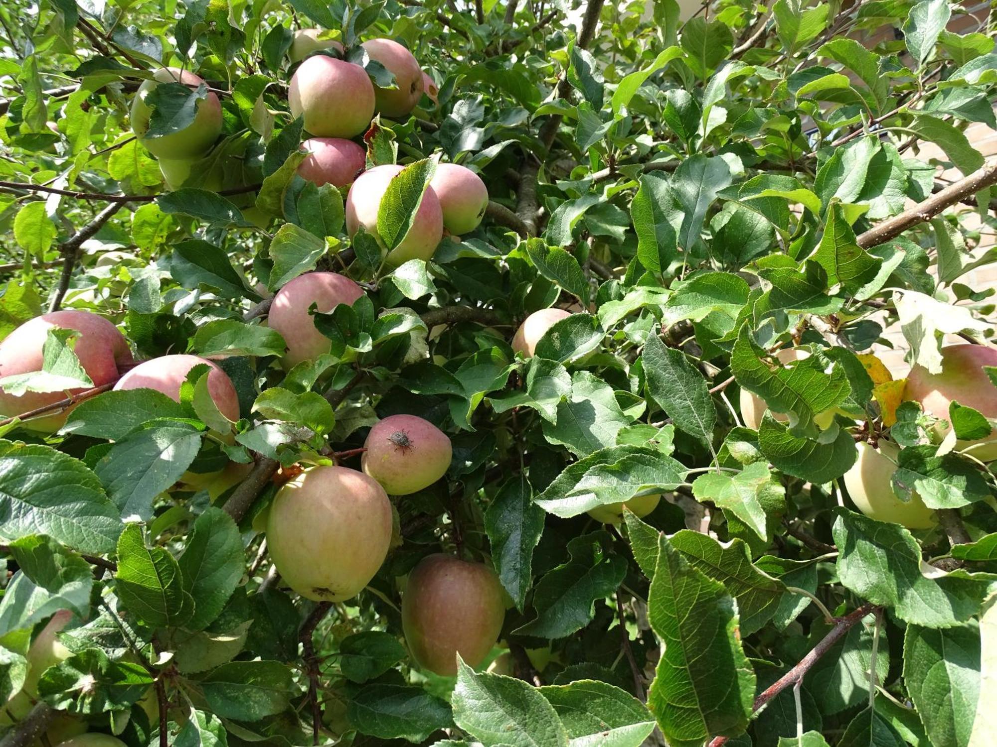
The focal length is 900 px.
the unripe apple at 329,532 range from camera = 486 mm.
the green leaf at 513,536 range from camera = 533 mm.
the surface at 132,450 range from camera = 444 mm.
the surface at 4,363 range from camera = 498 mm.
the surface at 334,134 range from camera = 681 mm.
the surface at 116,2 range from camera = 658 mm.
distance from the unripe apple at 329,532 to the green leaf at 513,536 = 111 mm.
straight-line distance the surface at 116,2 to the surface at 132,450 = 390 mm.
